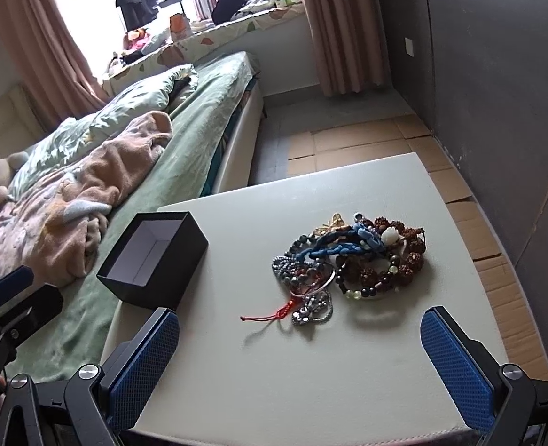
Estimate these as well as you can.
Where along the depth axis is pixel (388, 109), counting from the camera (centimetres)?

139.0

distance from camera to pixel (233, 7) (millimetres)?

1537

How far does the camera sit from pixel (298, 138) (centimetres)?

142.2

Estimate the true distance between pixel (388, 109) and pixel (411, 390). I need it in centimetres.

150.8

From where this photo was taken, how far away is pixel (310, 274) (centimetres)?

28.3

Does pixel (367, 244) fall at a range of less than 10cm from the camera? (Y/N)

N

